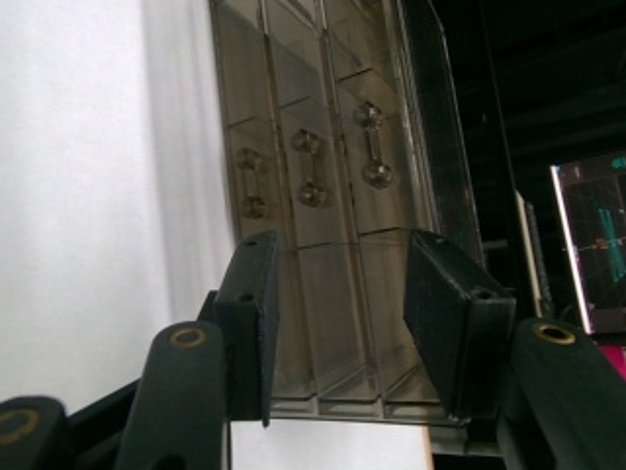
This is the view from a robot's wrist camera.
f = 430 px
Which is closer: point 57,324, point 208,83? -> For point 57,324 versus point 208,83, closer to the camera is point 57,324.
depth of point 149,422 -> In camera coordinates, point 149,422 has a depth of 5.1 cm.
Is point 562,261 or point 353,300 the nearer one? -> Of point 562,261 and point 353,300, the shallower in depth is point 353,300.
